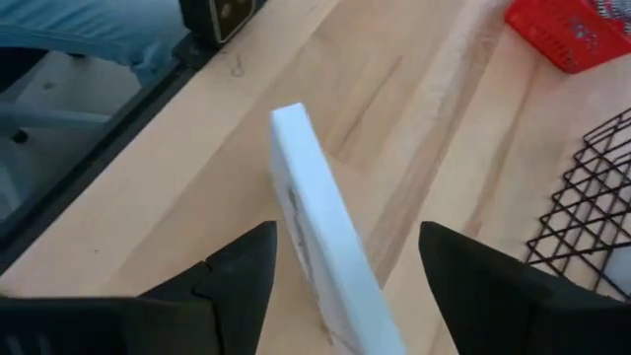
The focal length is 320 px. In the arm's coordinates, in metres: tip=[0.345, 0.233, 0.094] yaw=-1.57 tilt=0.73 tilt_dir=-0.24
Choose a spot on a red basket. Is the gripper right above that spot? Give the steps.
Red basket: at (582, 39)
Where the gripper would land: (339, 238)
Gap right in the picture ≈ 0.237 m
Gap up in the picture ≈ 0.188 m
Picture right, in the arm's axes = (cos(yaw), sin(yaw)) = (cos(-1.57), sin(-1.57)) = (0.001, -1.000)
Picture up, in the arm's axes = (-sin(yaw), cos(yaw)) = (1.000, 0.001)
Move = gap right × picture right + gap up × picture up = 0.237 × (0.001, -1.000) + 0.188 × (1.000, 0.001) = (0.188, -0.237) m
Target = tip + move = (0.345, 0.233) + (0.188, -0.237) = (0.533, -0.004) m
Length of the move = √(0.188² + (-0.237)²) = 0.303 m
Lined up (within 0.02 m)? 0.303 ≥ 0.02, so no
